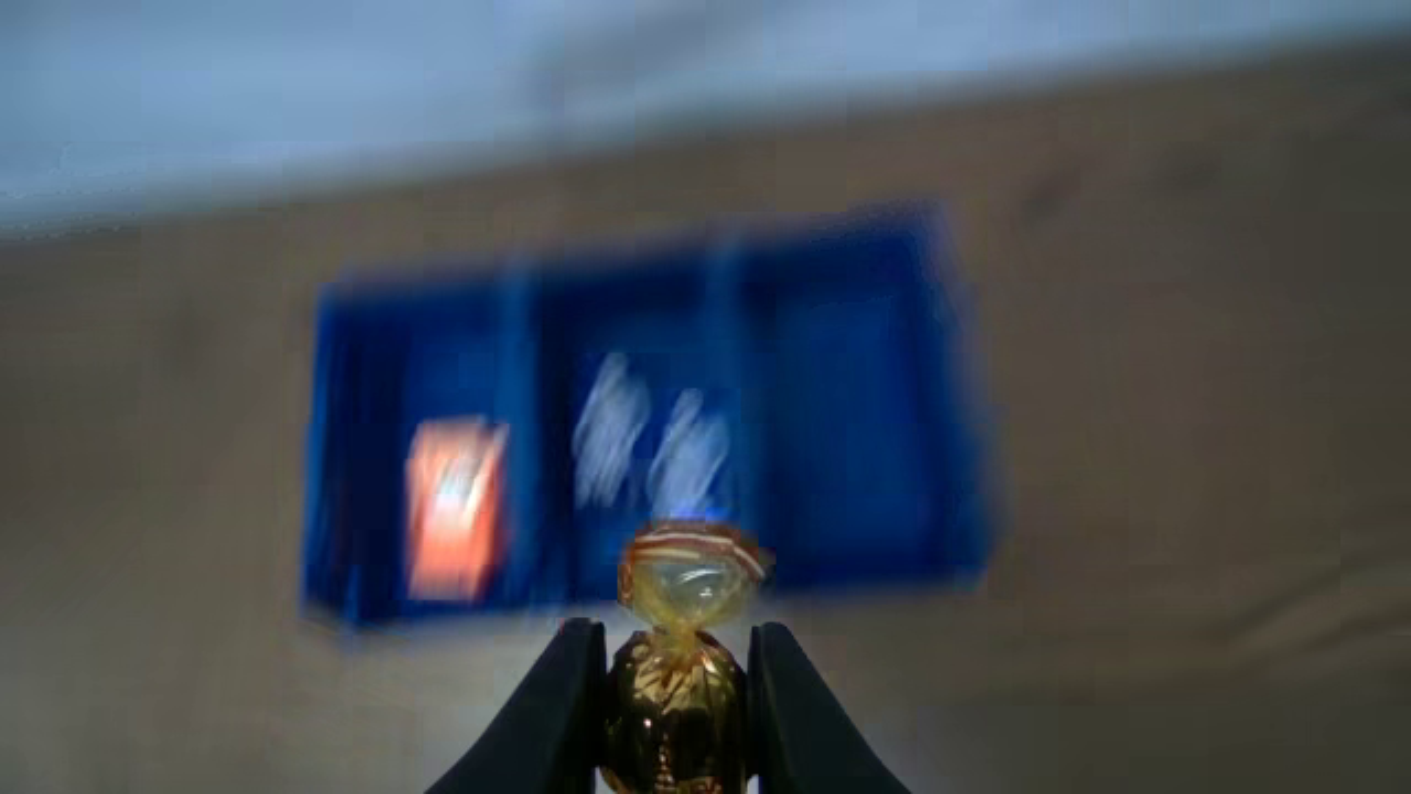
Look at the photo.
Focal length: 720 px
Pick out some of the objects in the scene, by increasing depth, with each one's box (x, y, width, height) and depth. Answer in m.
- orange wrapped candy: [408, 419, 99, 181]; 0.361 m
- blue compartment tray: [304, 210, 686, 414]; 0.396 m

